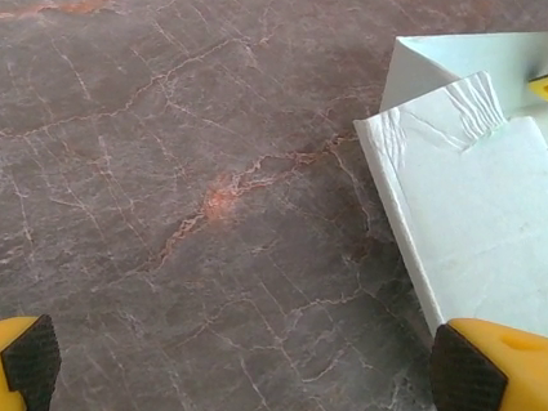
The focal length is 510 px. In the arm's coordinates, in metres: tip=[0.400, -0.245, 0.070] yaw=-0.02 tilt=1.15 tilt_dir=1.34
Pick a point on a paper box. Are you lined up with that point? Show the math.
Paper box: at (521, 208)
Spot straight below the gripper: (160, 403)
Offset right in the image ≈ 0.074 m
Offset up in the image ≈ 0.040 m
Image right, in the arm's axes = (cos(yaw), sin(yaw)) = (cos(-0.02), sin(-0.02)) = (1.000, -0.020)
Image up, in the arm's axes = (-sin(yaw), cos(yaw)) = (0.020, 1.000)
Move = offset right × image right + offset up × image up = 0.074 × (1.000, -0.020) + 0.040 × (0.020, 1.000) = (0.075, 0.039) m
Goal = tip + move = (0.400, -0.245) + (0.075, 0.039) = (0.475, -0.206) m
Length of the move = √(0.075² + 0.039²) = 0.085 m
Lined up (within 0.02 m)? 0.085 ≥ 0.02, so no
